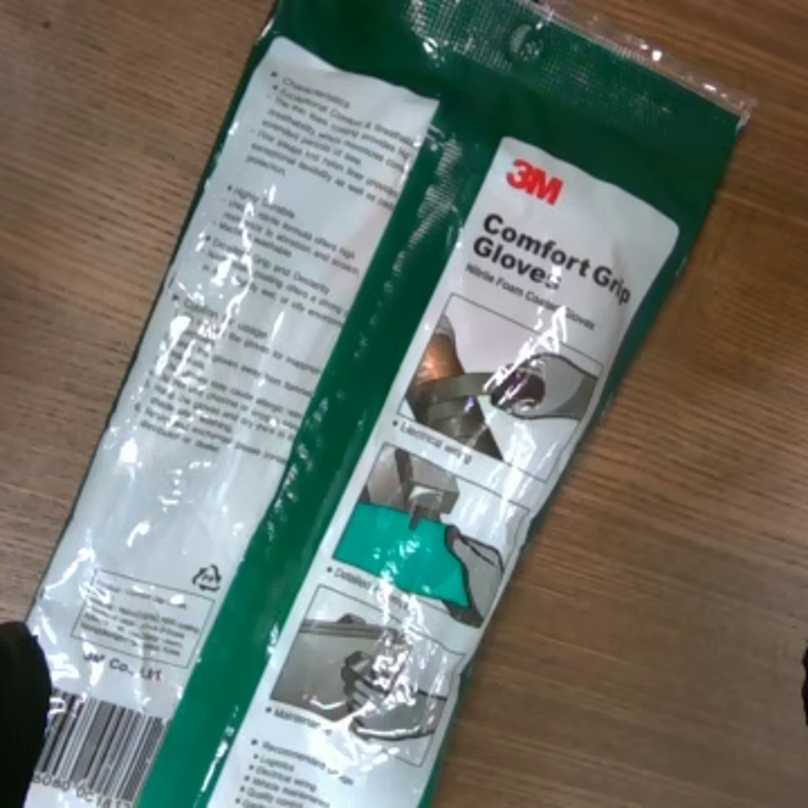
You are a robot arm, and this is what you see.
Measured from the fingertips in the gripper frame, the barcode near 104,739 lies 10 cm to the left, 11 cm down and 8 cm forward.
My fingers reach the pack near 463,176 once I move 1 cm to the right, 4 cm up and 14 cm forward.
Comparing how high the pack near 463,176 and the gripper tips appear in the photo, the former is higher.
